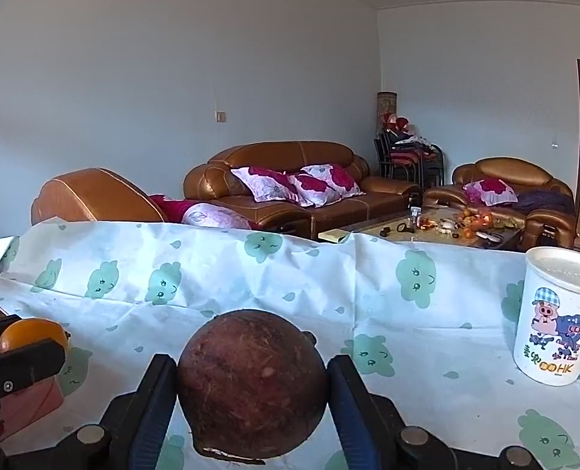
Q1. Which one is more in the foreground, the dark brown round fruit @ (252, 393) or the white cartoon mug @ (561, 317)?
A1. The dark brown round fruit

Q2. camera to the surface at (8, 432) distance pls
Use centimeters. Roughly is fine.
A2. ~17 cm

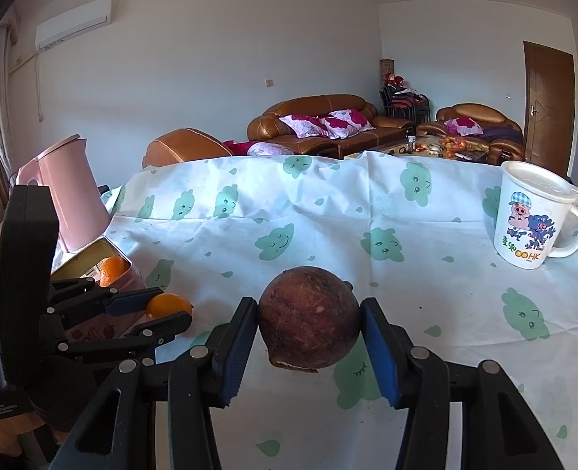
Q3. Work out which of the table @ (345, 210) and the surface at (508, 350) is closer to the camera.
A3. The surface at (508, 350)

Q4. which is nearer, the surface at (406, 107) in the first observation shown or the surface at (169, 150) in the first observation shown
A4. The surface at (169, 150) in the first observation shown

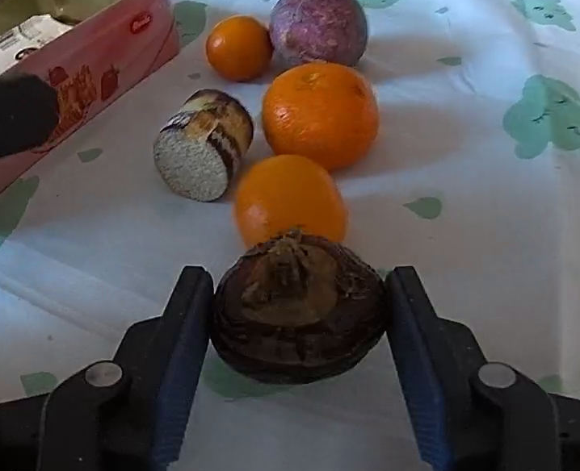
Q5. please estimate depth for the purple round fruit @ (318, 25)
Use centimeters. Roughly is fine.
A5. ~22 cm

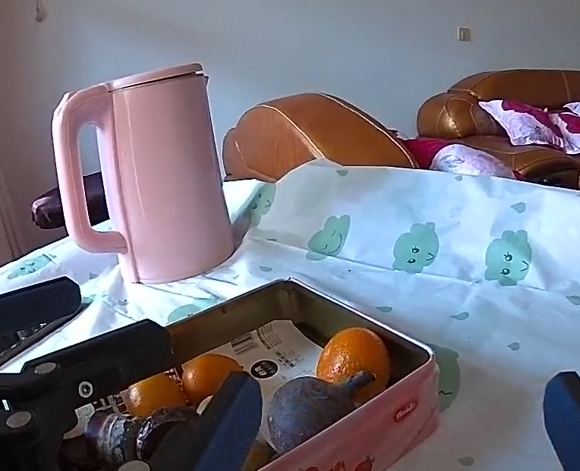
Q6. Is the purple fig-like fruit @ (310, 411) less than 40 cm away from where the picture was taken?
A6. Yep

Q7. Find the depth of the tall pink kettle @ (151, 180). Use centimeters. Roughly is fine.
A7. ~46 cm

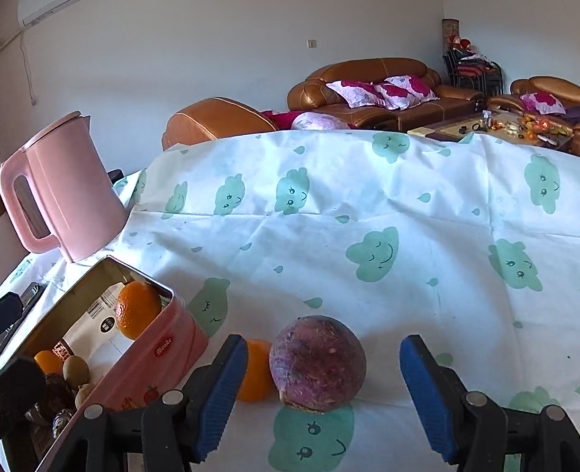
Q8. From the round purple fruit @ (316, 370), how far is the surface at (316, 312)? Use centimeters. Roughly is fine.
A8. ~8 cm

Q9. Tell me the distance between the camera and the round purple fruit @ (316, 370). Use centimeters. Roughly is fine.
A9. ~12 cm

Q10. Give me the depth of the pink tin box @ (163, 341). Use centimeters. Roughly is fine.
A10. ~16 cm

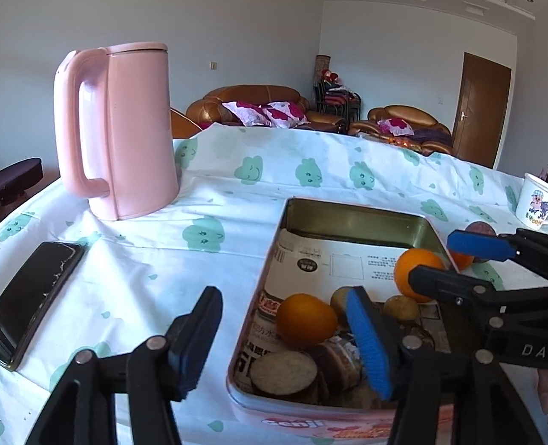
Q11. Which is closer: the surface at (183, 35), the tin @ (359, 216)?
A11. The tin @ (359, 216)

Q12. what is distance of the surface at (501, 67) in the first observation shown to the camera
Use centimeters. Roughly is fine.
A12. ~342 cm

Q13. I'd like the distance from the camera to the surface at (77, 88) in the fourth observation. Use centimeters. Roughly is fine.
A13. ~214 cm

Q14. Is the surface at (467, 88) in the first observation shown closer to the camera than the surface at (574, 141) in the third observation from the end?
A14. Nope

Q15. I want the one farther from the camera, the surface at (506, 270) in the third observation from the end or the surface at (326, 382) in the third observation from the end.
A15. The surface at (506, 270) in the third observation from the end

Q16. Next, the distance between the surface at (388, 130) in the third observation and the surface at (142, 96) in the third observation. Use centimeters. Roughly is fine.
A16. ~13 cm

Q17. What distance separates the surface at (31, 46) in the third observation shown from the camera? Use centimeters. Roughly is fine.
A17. ~31 cm

